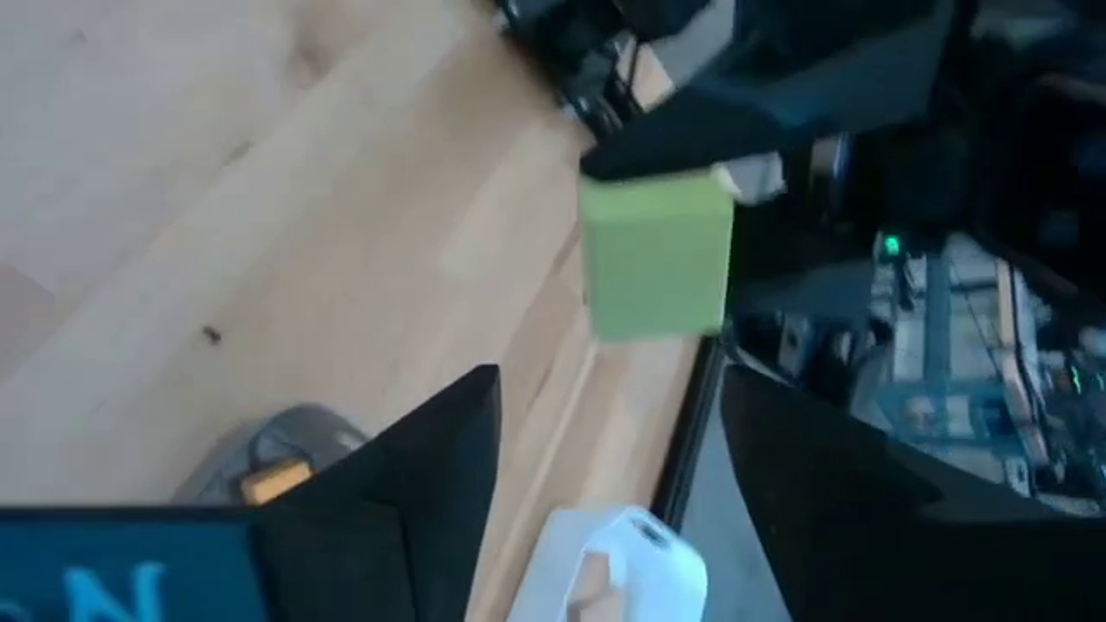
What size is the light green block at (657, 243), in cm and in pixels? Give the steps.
Actual size ≈ 3.5 cm
Opposite edges: (654, 179), (663, 334)
Apparent size = √((663 − 654)² + (334 − 179)²) = 155 px
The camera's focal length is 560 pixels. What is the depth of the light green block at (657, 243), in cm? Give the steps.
Distance from the camera = focal length × actual size / apparent size = 560 × 3.5 / 155 = 12.6 cm
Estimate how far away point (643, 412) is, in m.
0.589
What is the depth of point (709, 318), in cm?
12.6
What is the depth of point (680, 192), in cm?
12.2
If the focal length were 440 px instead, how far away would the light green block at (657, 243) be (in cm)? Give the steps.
Distance from the camera = focal length × actual size / apparent size = 440 × 3.5 / 155 = 9.9 cm
